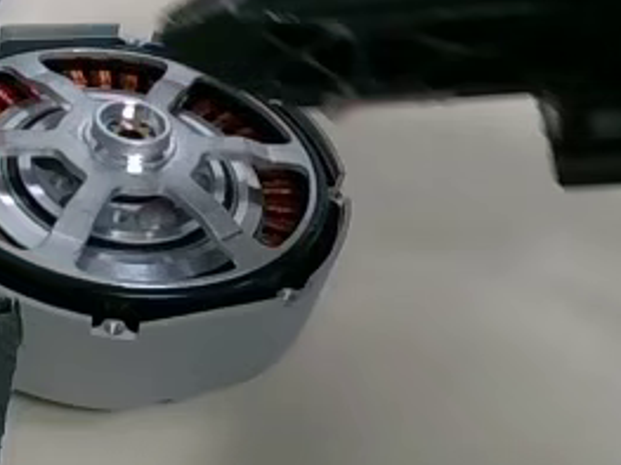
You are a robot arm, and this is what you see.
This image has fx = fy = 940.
Given the surface at column 185, row 135 and the surface at column 95, row 289, the farther one from the lens is the surface at column 185, row 135.
Given the surface at column 147, row 388 and the surface at column 546, row 15, the farther one from the lens is the surface at column 147, row 388.
The scene depth at the surface at column 466, row 53 is 15.1 cm.
The surface at column 466, row 53 and the surface at column 185, row 135 sit about 7.4 cm from each other.
From where the picture was taken, the surface at column 208, row 1 is about 16.2 cm away.
The surface at column 121, row 378 sits 16.6 cm from the camera.
